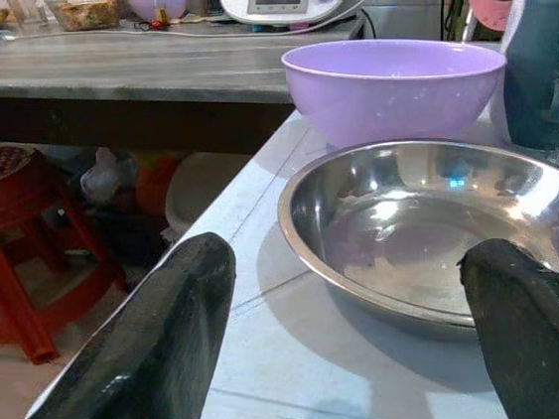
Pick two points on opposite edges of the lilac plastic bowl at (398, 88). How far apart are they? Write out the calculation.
Physical span ≈ 12.5 cm
Edge pixels: (293, 98), (497, 79)
Span in pixels = √((497 − 293)² + (98 − 79)²) = 205 px
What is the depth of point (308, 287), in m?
0.18
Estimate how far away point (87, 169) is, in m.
1.28
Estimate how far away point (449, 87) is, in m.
0.21
